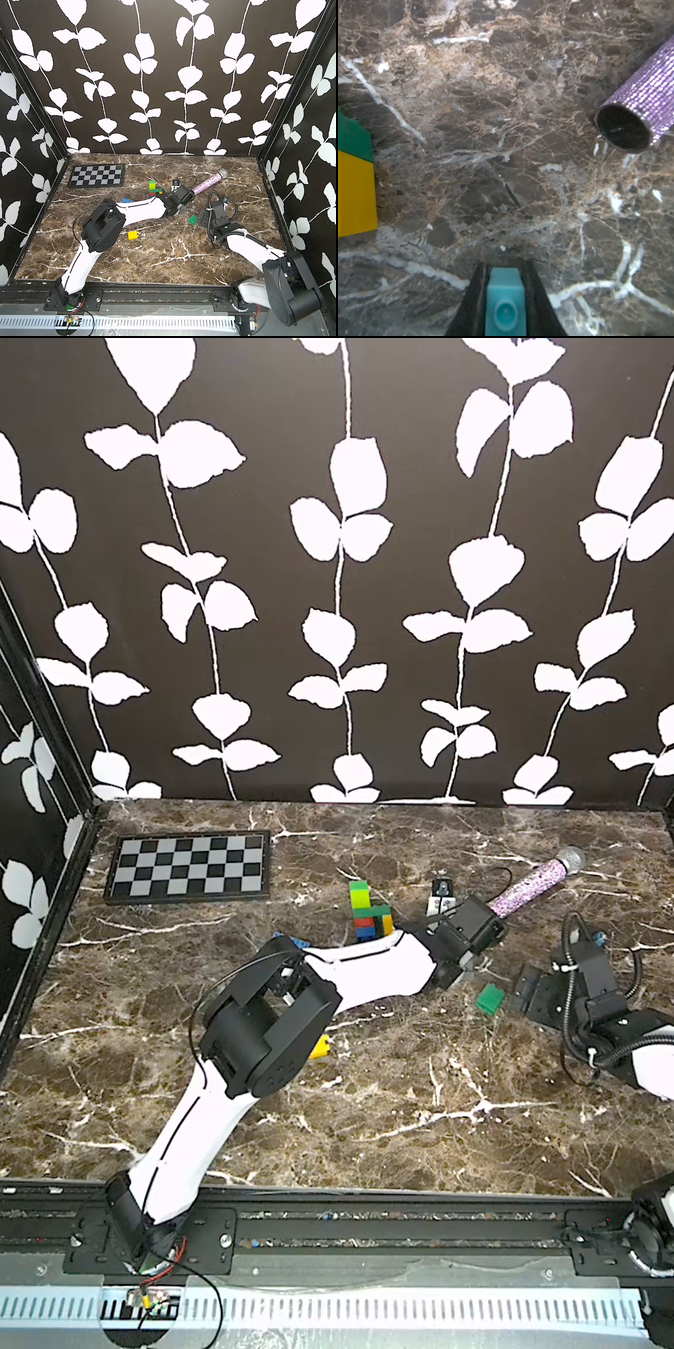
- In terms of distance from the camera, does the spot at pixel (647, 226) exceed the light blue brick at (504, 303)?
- Yes
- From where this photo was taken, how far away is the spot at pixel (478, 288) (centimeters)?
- About 7 cm.
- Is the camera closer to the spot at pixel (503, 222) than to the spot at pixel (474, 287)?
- No
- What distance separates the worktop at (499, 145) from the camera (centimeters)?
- 13 cm, roughly.
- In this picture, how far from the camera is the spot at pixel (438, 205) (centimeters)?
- About 12 cm from the camera.
